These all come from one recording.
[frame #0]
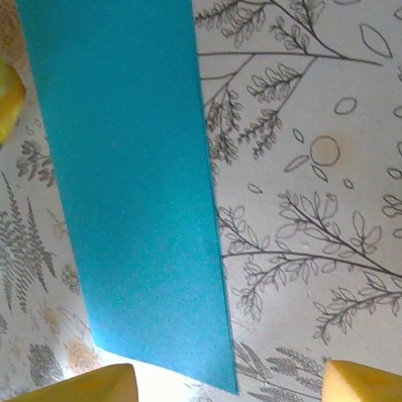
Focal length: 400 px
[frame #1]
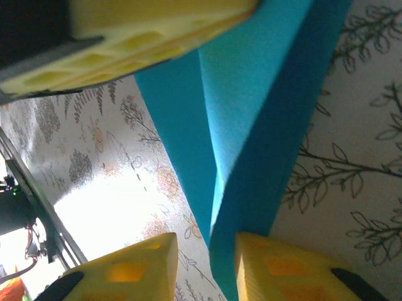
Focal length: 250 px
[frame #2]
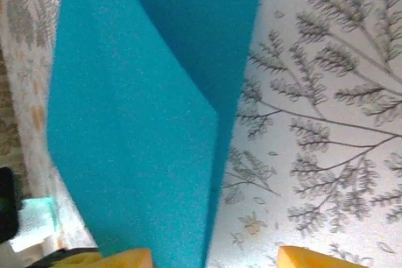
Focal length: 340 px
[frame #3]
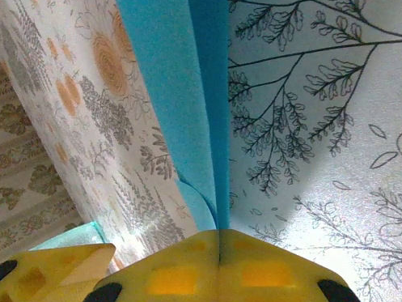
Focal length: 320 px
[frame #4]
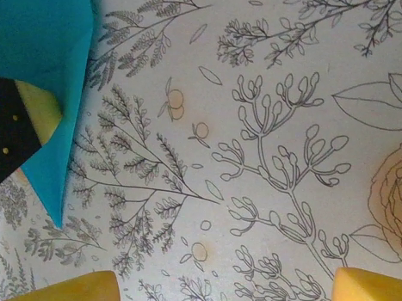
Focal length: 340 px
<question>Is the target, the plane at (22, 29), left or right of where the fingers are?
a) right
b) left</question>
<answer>b)</answer>
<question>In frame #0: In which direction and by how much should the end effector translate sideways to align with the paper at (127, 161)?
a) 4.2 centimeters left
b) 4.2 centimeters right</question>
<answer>a)</answer>
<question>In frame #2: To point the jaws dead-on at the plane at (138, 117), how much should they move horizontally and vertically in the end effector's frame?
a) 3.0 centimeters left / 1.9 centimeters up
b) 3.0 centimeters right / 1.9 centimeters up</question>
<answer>a)</answer>
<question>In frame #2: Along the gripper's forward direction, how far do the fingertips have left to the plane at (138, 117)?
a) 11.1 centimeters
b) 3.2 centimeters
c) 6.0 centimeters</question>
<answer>c)</answer>
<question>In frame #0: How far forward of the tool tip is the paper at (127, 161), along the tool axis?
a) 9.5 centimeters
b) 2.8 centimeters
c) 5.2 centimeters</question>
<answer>a)</answer>
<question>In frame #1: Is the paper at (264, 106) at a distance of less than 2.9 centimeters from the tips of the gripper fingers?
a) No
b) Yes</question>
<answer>a)</answer>
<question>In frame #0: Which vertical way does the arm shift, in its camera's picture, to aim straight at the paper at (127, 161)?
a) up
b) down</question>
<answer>a)</answer>
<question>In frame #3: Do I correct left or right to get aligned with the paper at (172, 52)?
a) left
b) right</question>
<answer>a)</answer>
